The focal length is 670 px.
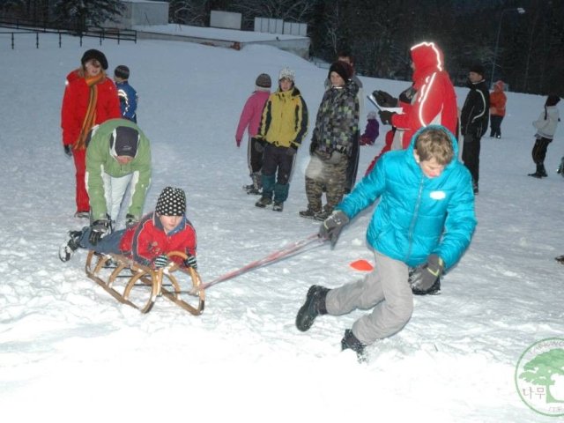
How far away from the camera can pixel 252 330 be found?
5.01m

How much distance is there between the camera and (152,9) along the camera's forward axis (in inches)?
1996

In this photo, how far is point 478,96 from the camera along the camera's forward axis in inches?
426

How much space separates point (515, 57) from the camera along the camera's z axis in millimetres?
69188

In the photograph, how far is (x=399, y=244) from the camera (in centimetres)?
432

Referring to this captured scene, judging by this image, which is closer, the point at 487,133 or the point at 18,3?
the point at 487,133

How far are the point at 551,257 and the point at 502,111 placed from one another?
13.6 m

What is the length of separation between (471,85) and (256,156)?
385 centimetres

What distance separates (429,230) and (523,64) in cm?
6961

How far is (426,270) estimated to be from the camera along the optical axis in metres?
4.02

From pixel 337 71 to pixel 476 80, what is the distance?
393 centimetres

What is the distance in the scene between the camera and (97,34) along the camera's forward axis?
142 feet

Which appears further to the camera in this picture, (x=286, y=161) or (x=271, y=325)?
(x=286, y=161)

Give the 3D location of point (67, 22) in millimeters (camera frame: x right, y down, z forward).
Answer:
(-15167, -13361, 47656)

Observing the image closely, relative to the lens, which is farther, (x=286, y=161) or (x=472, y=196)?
(x=286, y=161)

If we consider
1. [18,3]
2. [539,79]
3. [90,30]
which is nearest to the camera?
[90,30]

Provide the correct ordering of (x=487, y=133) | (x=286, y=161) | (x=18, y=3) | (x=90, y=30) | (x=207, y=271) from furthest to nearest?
(x=18, y=3) > (x=90, y=30) > (x=487, y=133) > (x=286, y=161) > (x=207, y=271)

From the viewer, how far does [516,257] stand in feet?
25.4

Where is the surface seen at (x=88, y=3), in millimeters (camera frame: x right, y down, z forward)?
(-13493, -14477, 47031)

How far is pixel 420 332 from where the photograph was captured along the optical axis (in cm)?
527

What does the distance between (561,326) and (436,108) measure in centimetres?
242

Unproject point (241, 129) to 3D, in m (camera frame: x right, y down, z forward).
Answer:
(-0.60, -1.21, 9.88)

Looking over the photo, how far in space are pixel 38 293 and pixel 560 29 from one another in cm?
7599
